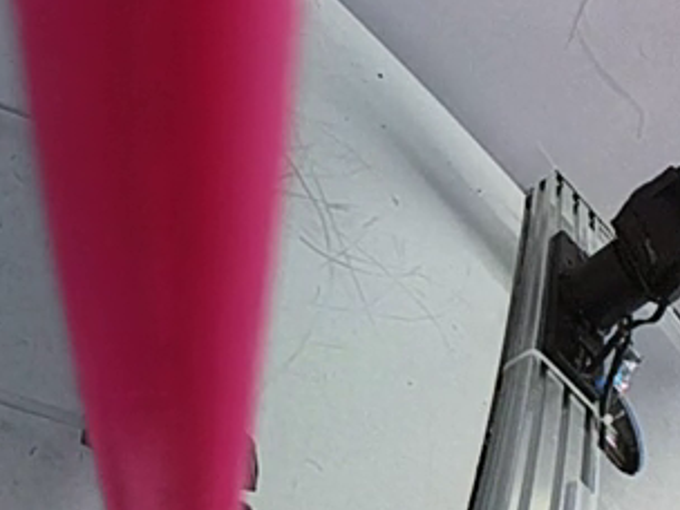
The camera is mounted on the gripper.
If you stretched a string from the surface at column 643, row 104 straight to the surface at column 638, row 244, how long would it be? (in cm) No need to be exact. Tell me briefly. Answer: Close to 22 cm.
The surface at column 573, row 430 to the surface at column 16, row 327, how far? (in cm) No need to be exact. Tell me briefly. Answer: About 40 cm apart.
depth of the surface at column 638, row 244
(in cm) No need to be exact. Tell me briefly. Answer: It's about 58 cm away.
Q: distance between the surface at column 423, row 200 and the surface at column 526, row 428? (in cm) No need to be exact. Tell me briefly. Answer: 20 cm
